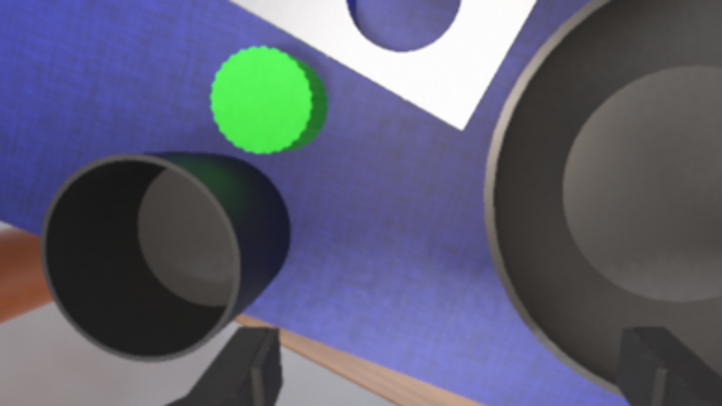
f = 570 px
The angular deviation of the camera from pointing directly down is 12°.
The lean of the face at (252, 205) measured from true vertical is 1°.
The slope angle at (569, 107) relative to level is 37°.
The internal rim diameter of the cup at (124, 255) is 2.1 inches.
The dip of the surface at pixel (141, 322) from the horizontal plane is 89°.
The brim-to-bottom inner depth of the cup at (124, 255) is 1.7 inches.
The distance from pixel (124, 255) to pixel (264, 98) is 2.8 inches.
